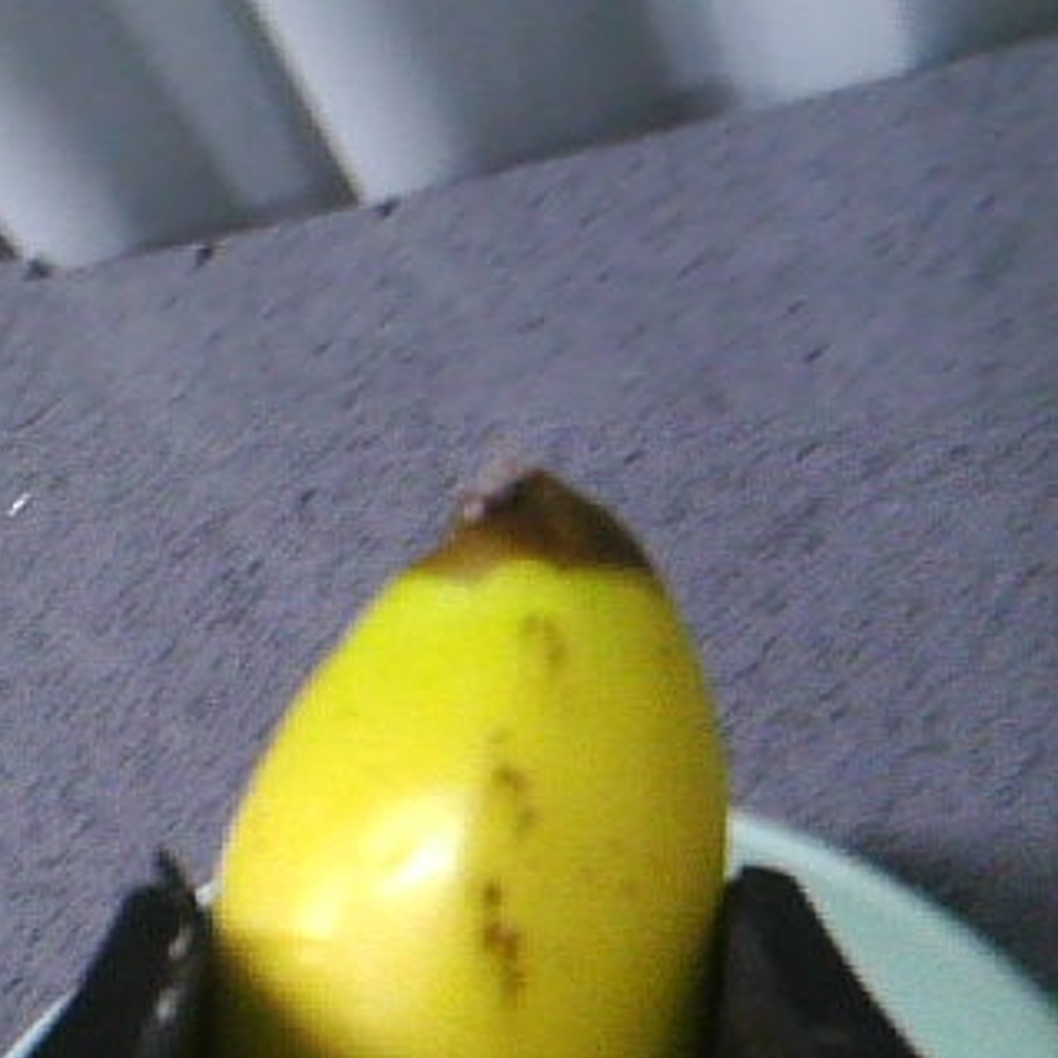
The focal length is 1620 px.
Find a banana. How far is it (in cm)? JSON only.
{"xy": [475, 834], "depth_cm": 9.1}
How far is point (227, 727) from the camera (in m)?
0.39
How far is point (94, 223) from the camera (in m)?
0.55
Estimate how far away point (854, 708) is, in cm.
33.3
